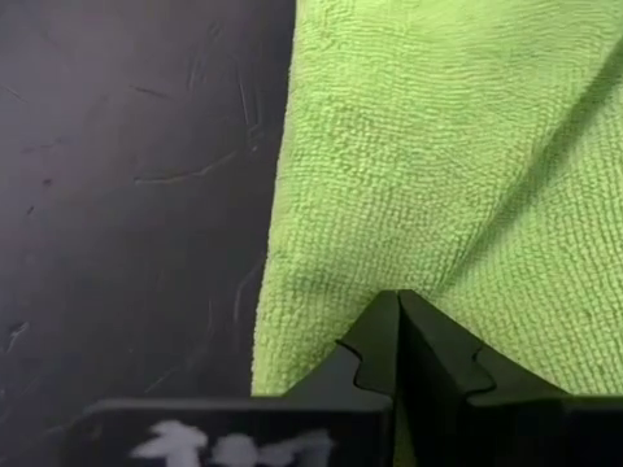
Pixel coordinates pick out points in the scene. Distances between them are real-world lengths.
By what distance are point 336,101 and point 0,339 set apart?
10.6 cm

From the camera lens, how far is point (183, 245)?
122 millimetres

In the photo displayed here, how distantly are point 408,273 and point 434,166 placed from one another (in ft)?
0.093

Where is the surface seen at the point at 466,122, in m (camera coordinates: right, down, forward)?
(0.041, -0.030, 0.109)

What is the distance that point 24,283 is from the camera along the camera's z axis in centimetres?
12.1

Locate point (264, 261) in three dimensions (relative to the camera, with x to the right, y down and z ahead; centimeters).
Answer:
(-1.3, 0.8, 11.9)

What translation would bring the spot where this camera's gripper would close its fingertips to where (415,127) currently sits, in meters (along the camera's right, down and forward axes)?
(0.006, -0.047, 0.001)

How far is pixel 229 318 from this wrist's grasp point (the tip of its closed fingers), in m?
0.044

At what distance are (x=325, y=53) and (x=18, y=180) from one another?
9.7cm

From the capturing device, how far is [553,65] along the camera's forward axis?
0.110m

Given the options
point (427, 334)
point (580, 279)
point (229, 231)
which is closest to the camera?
point (427, 334)

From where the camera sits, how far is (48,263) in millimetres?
123

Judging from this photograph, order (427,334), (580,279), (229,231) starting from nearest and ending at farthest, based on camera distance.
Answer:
1. (427,334)
2. (580,279)
3. (229,231)

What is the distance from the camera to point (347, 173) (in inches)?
4.12

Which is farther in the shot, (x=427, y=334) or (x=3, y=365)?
(x=3, y=365)

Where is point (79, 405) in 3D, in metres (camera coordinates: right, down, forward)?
(-0.057, 0.043, 0.110)

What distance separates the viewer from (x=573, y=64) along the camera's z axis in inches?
4.29

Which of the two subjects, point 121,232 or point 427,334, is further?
point 121,232

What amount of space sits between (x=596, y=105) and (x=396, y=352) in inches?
3.57

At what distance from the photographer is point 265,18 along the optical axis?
148 mm

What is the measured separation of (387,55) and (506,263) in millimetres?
63

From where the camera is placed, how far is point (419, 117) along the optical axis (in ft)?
0.358

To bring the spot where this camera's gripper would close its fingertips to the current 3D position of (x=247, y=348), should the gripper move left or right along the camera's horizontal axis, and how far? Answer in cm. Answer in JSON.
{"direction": "left", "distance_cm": 3.8}

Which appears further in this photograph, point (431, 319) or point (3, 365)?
point (3, 365)

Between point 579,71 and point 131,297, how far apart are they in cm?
13.6

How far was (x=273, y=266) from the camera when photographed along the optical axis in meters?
0.101

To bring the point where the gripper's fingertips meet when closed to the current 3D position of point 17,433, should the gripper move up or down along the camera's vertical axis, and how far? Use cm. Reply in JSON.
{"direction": "down", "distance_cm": 3.0}
